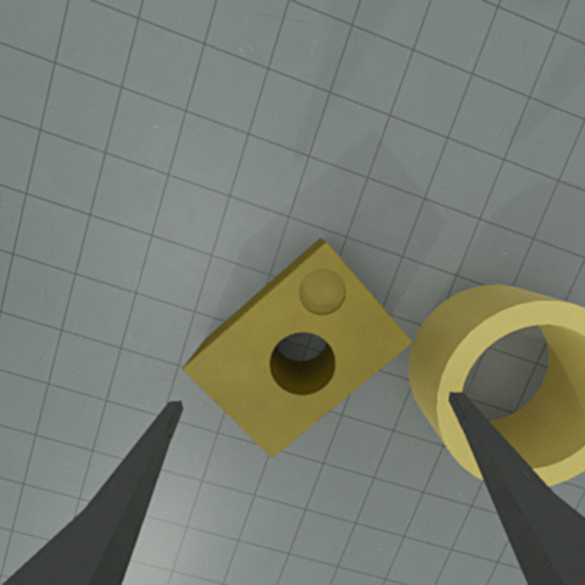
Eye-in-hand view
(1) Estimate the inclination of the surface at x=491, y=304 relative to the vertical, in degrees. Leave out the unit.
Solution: 0
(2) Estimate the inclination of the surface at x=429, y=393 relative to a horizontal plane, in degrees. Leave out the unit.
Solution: 90
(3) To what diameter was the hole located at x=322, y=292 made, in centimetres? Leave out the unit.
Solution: 2.2
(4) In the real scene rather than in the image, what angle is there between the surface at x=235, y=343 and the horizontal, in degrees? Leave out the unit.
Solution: 0
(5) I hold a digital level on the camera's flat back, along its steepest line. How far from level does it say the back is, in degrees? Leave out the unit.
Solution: 10
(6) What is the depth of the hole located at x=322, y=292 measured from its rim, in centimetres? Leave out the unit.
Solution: 0.3
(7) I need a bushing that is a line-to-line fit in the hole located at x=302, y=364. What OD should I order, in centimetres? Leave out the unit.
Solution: 3.2
